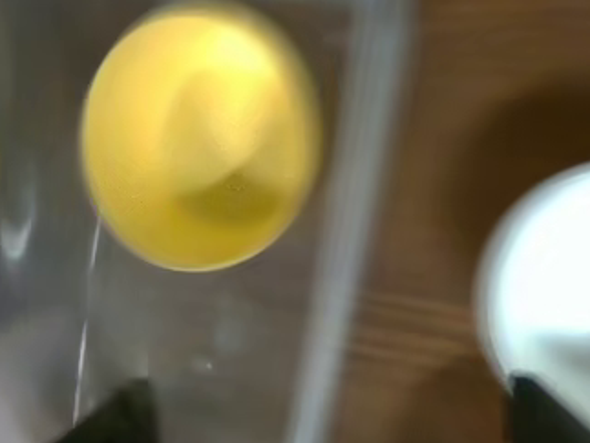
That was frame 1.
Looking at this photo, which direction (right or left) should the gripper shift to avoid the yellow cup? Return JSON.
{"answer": "right"}
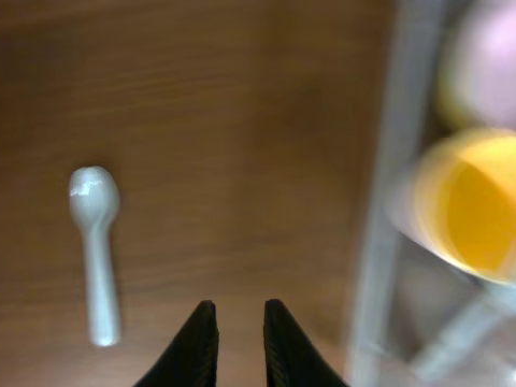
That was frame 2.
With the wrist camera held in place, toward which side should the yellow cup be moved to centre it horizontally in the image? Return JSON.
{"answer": "left"}
